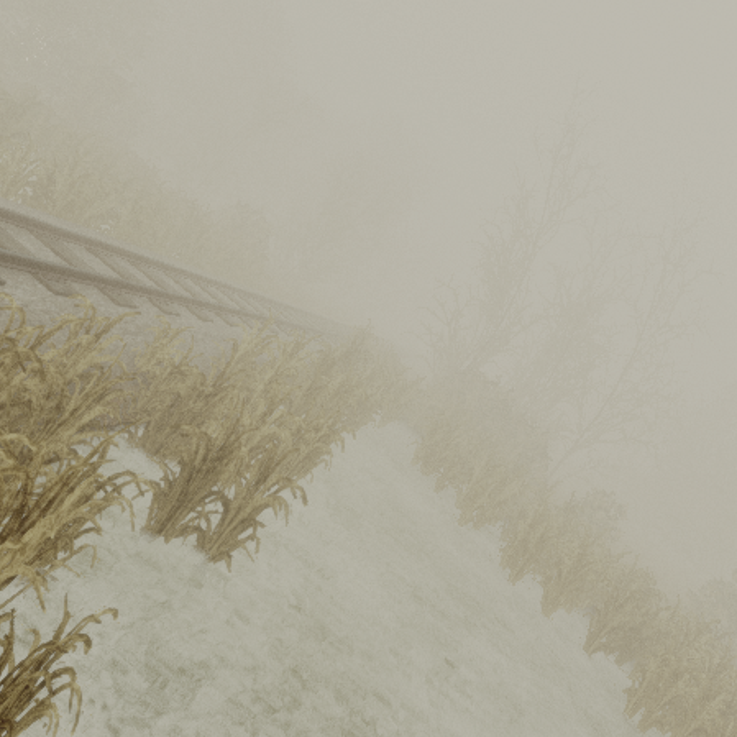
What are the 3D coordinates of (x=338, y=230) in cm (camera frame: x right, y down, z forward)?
(-155, -786, 2905)

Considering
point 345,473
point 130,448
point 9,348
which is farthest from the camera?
point 345,473

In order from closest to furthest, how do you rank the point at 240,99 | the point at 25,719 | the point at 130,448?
the point at 25,719
the point at 130,448
the point at 240,99

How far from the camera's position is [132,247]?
43.7ft

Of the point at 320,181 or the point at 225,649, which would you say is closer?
the point at 225,649

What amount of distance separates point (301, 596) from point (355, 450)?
6.43m

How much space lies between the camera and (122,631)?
5.02 metres

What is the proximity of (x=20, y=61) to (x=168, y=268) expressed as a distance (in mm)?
19927

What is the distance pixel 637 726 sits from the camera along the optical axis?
9.42m

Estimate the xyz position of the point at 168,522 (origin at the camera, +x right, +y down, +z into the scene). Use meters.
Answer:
(-1.97, 1.49, 5.73)

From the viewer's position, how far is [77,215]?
12.8m

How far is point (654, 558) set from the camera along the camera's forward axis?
30841mm

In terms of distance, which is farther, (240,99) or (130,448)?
(240,99)

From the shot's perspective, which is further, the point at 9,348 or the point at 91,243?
the point at 91,243

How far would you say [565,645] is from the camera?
1084 cm

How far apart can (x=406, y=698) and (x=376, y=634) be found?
88 cm

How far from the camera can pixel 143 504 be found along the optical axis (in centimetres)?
664

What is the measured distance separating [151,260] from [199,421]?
20.4ft

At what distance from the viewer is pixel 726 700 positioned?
9.59m

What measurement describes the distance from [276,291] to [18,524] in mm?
21859

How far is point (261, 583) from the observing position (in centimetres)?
673

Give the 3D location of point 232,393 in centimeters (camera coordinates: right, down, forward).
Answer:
(-161, 25, 663)
